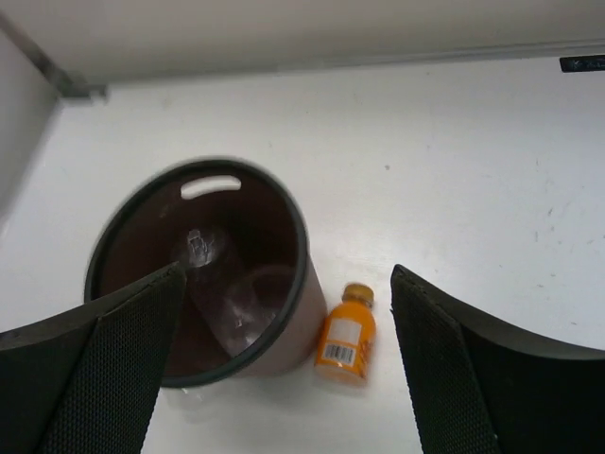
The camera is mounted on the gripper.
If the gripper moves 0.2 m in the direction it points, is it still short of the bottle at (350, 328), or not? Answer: no
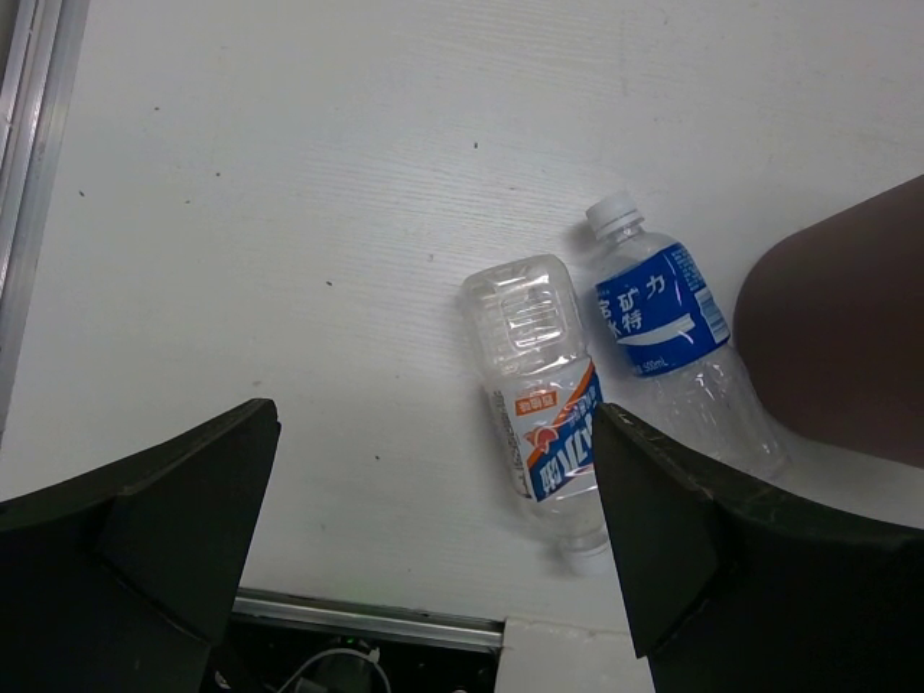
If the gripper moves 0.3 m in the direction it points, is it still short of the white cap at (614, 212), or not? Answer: no
